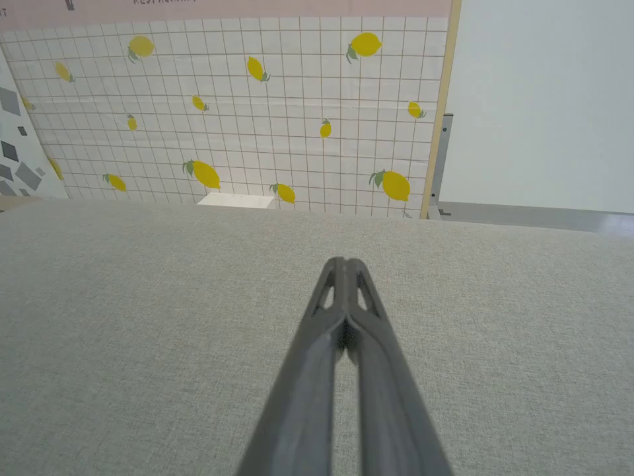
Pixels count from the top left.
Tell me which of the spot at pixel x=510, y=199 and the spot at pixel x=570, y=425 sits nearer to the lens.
spot at pixel x=570, y=425

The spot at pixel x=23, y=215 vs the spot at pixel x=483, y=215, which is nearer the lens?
spot at pixel x=23, y=215

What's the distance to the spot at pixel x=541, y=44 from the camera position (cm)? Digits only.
81.9

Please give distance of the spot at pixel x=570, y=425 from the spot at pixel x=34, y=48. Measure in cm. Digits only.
138.9

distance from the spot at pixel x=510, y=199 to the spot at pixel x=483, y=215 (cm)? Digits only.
9.7

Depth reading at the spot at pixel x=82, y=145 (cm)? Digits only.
108.3

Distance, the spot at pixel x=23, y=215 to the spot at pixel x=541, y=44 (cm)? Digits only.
119.8

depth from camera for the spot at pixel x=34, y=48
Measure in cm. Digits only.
93.4

